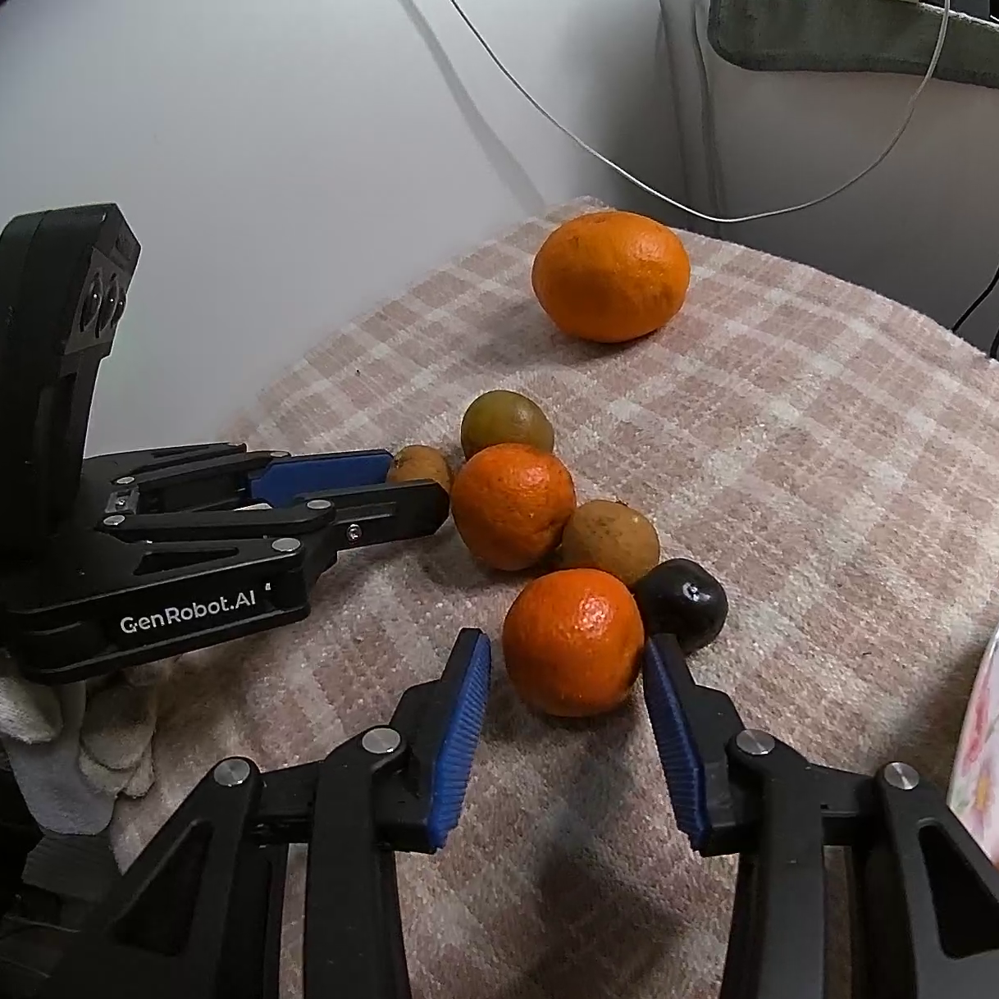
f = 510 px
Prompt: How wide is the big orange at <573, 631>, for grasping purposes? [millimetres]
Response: approximately 34 mm

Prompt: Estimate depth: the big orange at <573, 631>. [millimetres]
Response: approximately 111 mm

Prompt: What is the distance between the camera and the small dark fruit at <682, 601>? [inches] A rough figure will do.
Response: approximately 5 in

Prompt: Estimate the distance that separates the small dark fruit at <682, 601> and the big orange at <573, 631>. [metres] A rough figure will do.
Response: approximately 0.03 m

